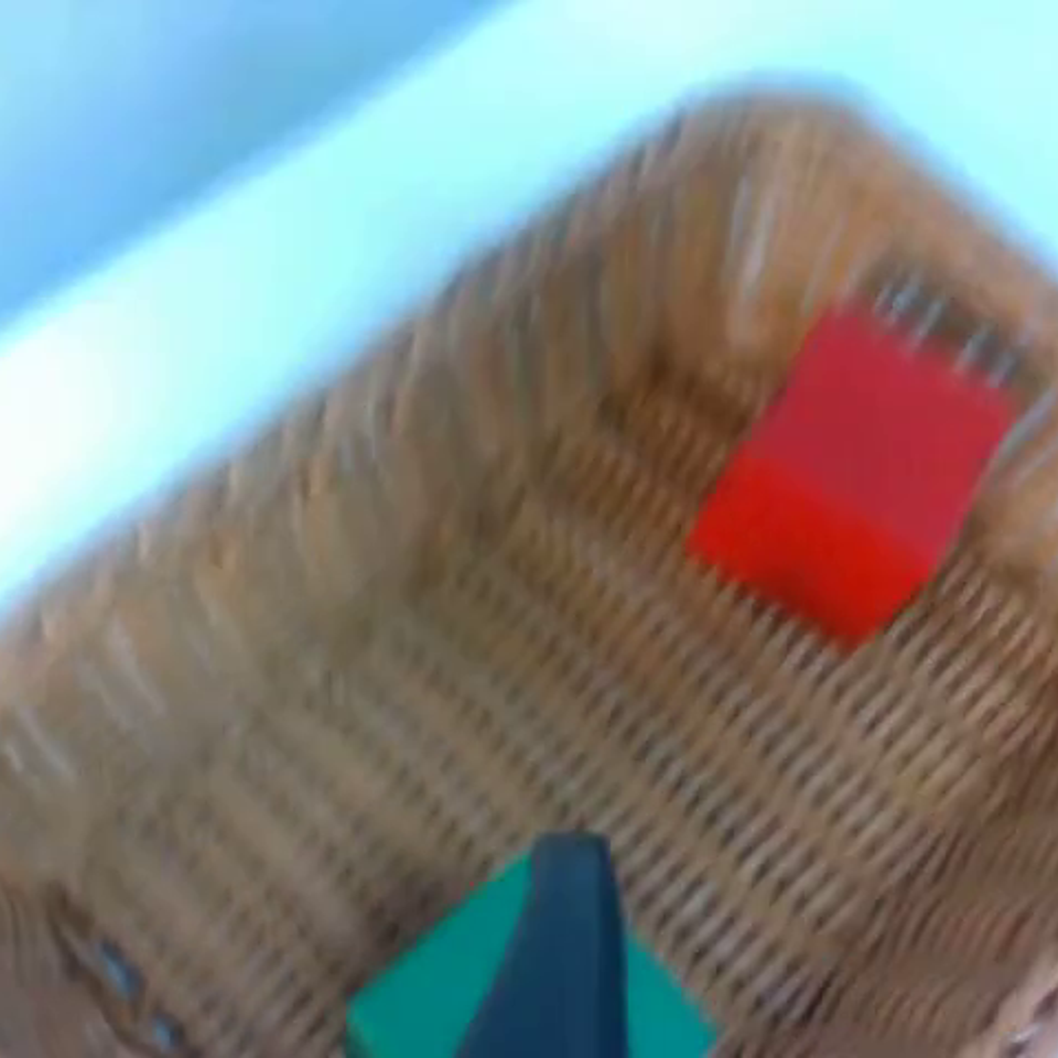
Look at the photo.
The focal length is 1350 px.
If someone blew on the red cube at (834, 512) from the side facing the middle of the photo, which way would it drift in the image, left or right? right
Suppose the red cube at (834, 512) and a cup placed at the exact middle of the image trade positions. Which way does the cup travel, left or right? right
